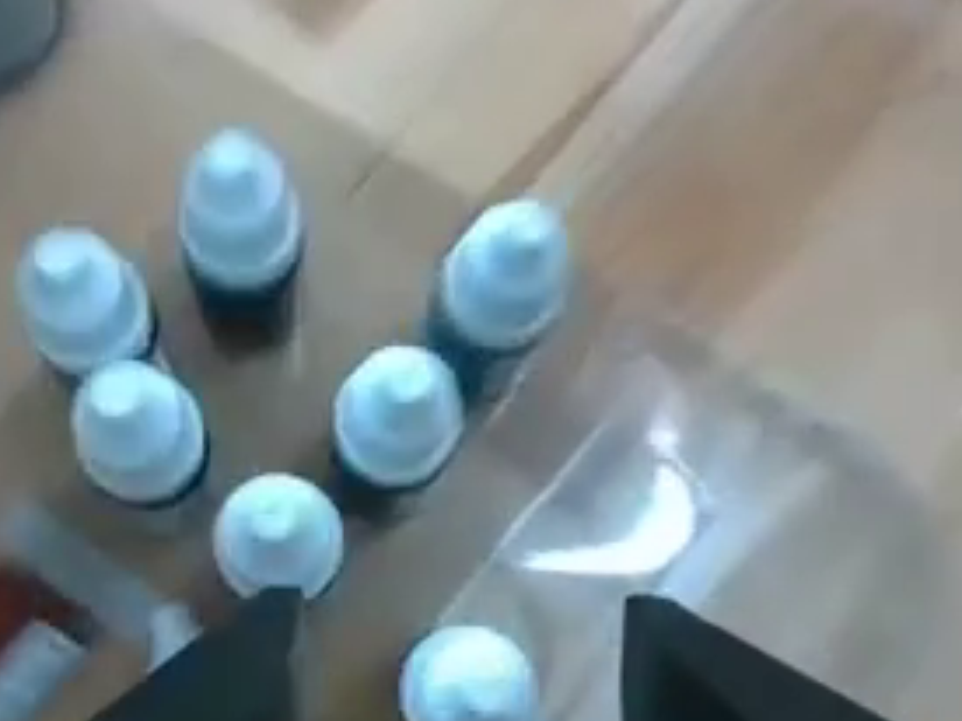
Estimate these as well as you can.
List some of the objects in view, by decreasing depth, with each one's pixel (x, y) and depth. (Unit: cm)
small white-capped bottle: [239, 211], 16.0 cm
small white-capped bottle: [505, 281], 15.5 cm
small white-capped bottle: [82, 302], 15.4 cm
small white-capped bottle: [141, 435], 15.0 cm
small white-capped bottle: [278, 530], 14.8 cm
small white-capped bottle: [400, 414], 14.8 cm

